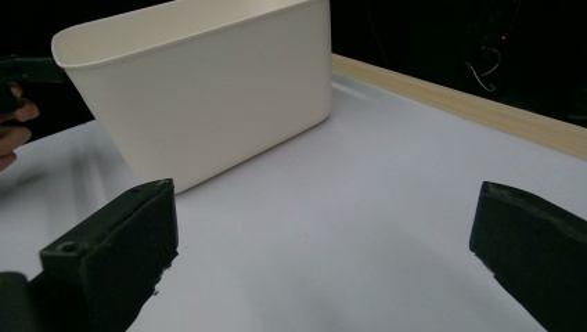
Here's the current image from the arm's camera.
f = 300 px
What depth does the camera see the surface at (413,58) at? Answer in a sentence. From the viewpoint of this photo, the surface at (413,58) is 125.4 centimeters away.
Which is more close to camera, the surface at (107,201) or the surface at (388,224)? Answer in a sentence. Between the surface at (107,201) and the surface at (388,224), the one closer to the camera is the surface at (388,224).
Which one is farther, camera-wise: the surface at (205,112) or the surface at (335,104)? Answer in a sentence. Of the surface at (205,112) and the surface at (335,104), the one sitting further away is the surface at (335,104).
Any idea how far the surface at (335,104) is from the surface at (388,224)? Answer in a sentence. The surface at (335,104) and the surface at (388,224) sit about 21.0 centimeters from each other.
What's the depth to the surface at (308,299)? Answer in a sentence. The surface at (308,299) appears at a camera distance of 20.7 centimeters.
